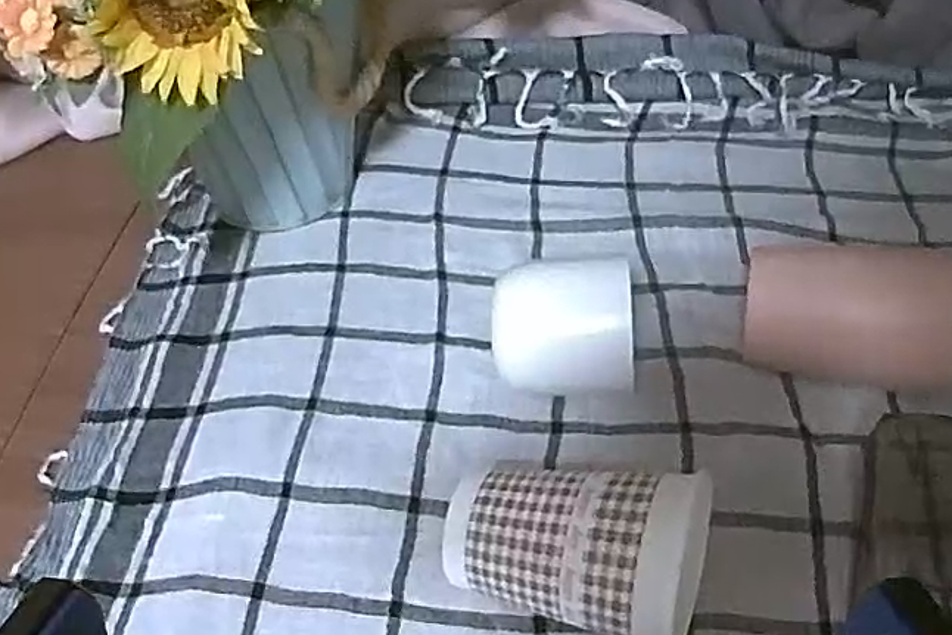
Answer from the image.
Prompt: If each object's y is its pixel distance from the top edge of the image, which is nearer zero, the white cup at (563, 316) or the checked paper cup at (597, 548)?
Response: The white cup.

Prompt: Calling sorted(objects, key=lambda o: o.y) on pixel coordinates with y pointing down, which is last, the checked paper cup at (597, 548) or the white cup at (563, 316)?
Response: The checked paper cup.

